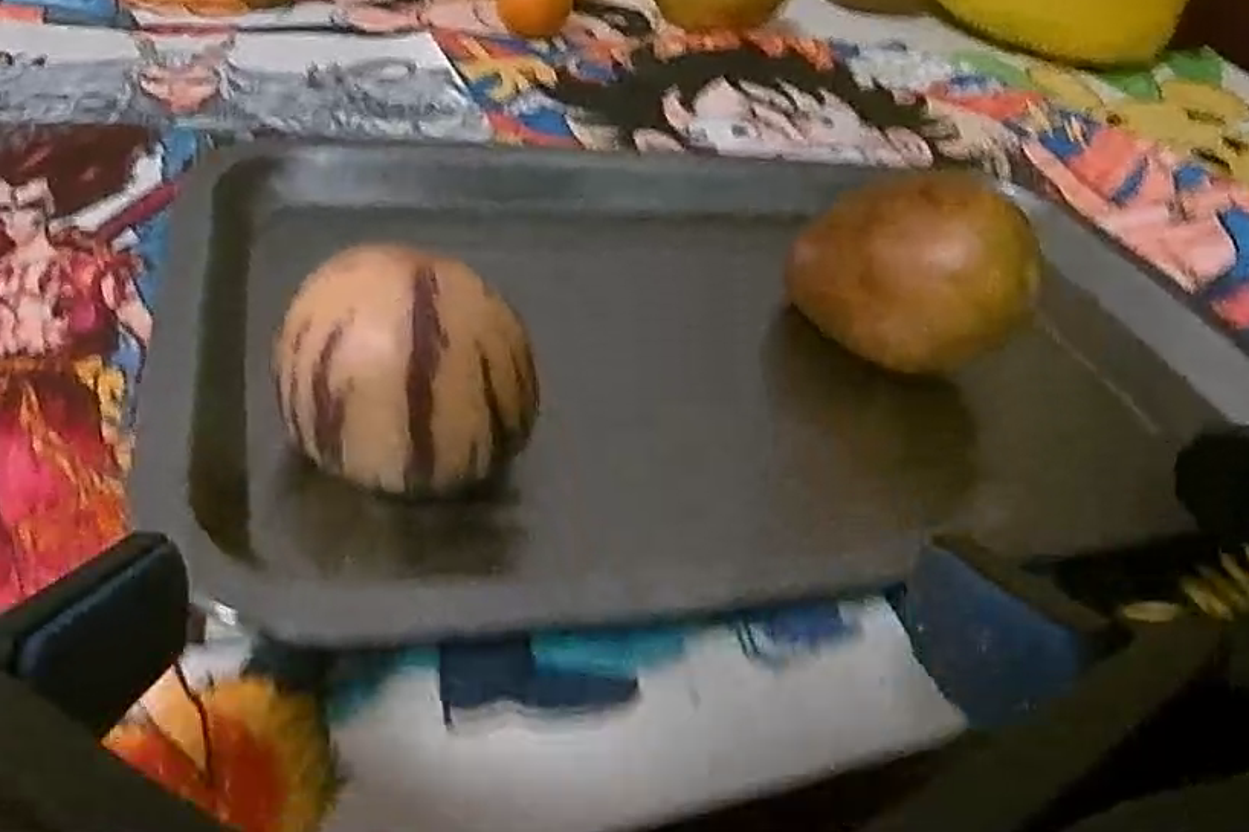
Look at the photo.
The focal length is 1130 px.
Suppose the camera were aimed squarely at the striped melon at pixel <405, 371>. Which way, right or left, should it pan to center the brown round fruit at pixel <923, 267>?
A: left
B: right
B
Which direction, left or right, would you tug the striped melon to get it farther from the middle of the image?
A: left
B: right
A
